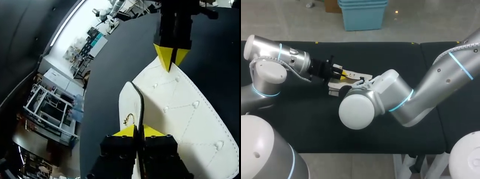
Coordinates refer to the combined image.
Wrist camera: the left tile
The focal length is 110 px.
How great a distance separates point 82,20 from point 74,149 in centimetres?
539.7

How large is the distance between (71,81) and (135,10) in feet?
13.826

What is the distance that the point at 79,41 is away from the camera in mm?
5025

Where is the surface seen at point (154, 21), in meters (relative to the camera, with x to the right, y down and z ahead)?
(0.157, -0.330, 0.448)

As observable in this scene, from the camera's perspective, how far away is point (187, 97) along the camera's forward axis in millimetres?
109

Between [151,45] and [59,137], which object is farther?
[59,137]

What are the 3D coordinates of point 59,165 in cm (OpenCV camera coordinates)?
(-237.3, 275.6, 300.8)

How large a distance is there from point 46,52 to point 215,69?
6.647 m

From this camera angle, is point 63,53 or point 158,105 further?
point 63,53

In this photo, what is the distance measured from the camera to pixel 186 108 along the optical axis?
0.351 ft

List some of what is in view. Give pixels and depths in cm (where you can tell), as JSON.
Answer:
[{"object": "thin black strap", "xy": [141, 104]}, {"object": "bag", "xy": [189, 119], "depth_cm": 10.0}]

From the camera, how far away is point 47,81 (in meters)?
3.897

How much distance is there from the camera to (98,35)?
214.2 centimetres

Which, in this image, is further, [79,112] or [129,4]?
[129,4]

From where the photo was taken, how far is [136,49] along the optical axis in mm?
435

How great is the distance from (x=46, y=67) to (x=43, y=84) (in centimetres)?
128.7

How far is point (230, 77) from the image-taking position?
0.326ft

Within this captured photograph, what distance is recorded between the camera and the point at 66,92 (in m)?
4.115
